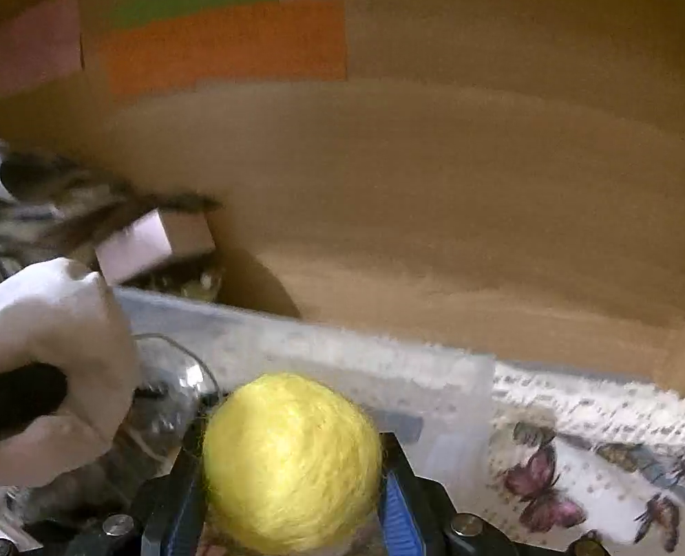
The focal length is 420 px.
Query: Which is nearest the camera out of pixel (438, 294) and pixel (458, 87)?
Result: That would be pixel (458, 87).
Query: When you look at this picture and think about how far things are from the camera, which would you say is nearer, pixel (281, 526) or pixel (376, 361)?
Result: Should be pixel (281, 526).
Query: I'd like the distance from the camera to pixel (314, 58). Give it in cm.
Result: Maybe 27.9 cm.
Query: I need to know which is nearer the camera, pixel (246, 55) or pixel (145, 511).
Result: Pixel (145, 511) is nearer the lens.
